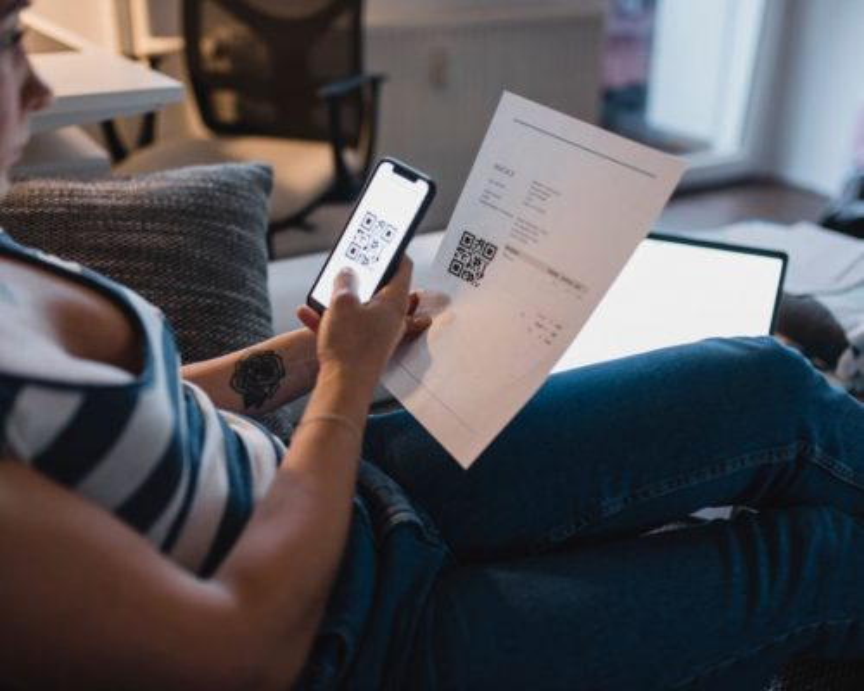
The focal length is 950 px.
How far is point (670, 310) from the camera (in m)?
1.38
